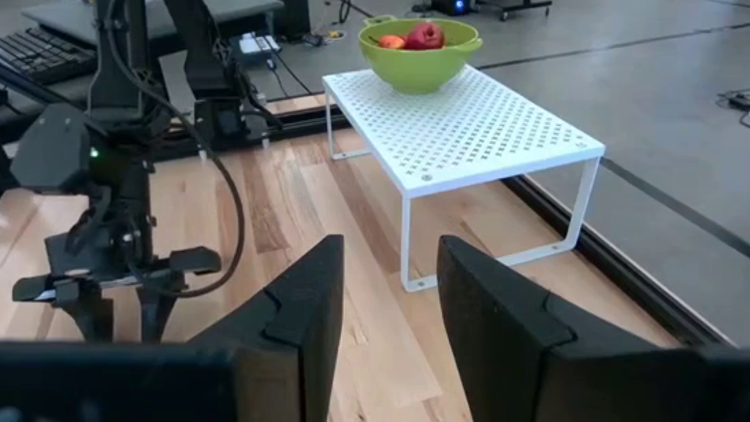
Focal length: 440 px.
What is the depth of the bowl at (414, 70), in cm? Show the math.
Physical size ≈ 12.5 cm
Opposite edges: (363, 52), (467, 59)
Apparent size = √((467 − 363)² + (59 − 52)²) = 104 px
Distance from the camera = focal length × physical size / apparent size = 440 × 12.5 / 104 = 52.9 cm
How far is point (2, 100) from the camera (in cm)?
78.4
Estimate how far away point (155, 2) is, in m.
1.12
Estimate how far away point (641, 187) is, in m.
2.20
